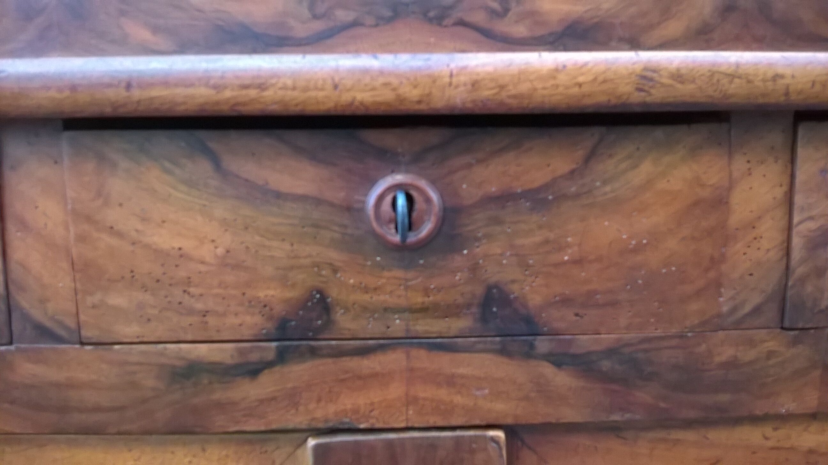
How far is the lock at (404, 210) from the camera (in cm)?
34.3
